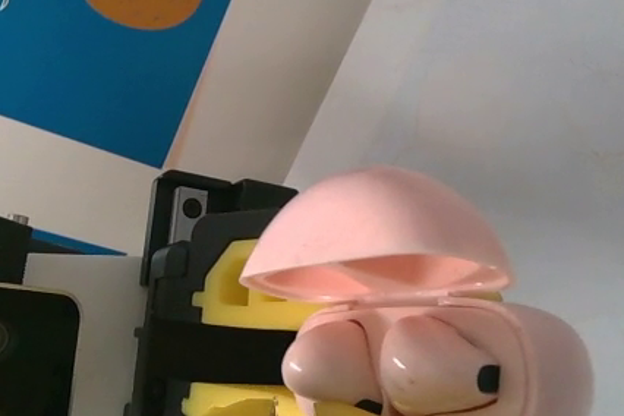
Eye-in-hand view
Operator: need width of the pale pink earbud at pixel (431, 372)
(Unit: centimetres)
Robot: 1.5
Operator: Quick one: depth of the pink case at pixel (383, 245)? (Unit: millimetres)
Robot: 73
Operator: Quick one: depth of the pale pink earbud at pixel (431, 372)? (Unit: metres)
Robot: 0.075
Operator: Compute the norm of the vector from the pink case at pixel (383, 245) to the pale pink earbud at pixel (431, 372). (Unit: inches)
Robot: 0.7
